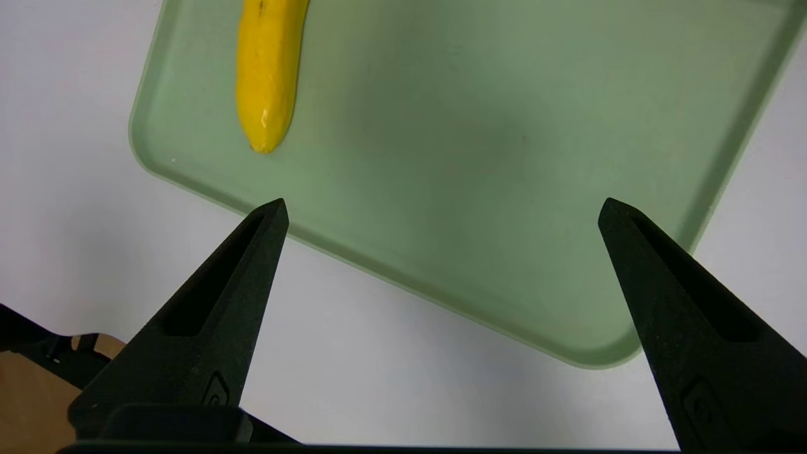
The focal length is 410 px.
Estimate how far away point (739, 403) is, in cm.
6.4
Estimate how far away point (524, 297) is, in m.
0.255
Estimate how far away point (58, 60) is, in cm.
32.9
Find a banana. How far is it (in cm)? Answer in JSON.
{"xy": [267, 69], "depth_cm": 25.2}
